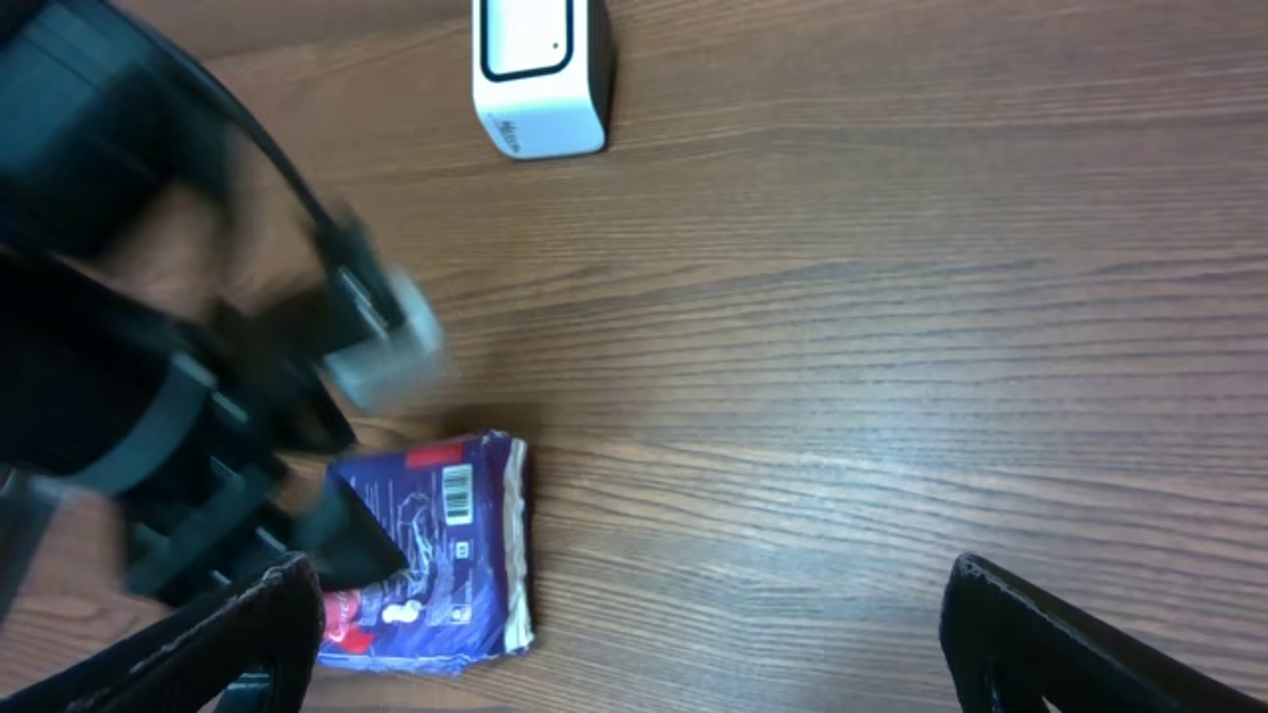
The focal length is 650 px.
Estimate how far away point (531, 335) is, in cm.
45.2
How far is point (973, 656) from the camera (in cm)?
8.7
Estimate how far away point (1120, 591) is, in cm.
30.3
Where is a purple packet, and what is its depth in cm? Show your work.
Position in the image: (438, 620)
Opposite edges: (418, 448), (425, 672)
Size in pixels = √((425 - 418)² + (672 - 448)²) = 224 px
Actual size ≈ 12.3 cm
Distance from the camera = focal length × actual size / size in pixels = 650 × 12.3 / 224 = 35.7 cm
